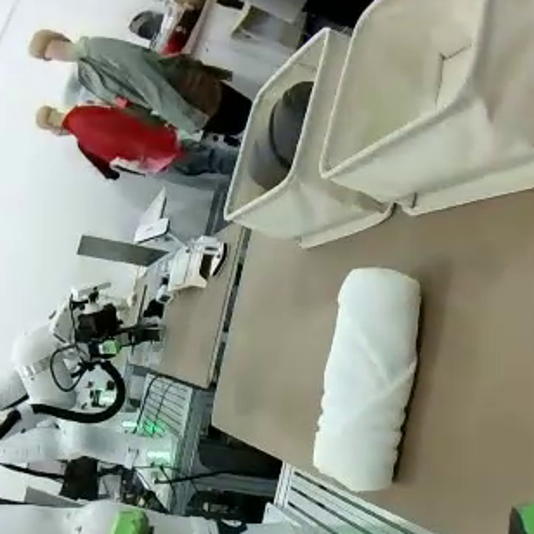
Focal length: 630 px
Q1. What is the longest dimension of the white towel?
A1. 213 mm

Q2. Looking at this photo, what's the depth of the white towel?
A2. 591 mm

Q3. Test: the white towel width greater than 30 mm? True or false?
A3. True

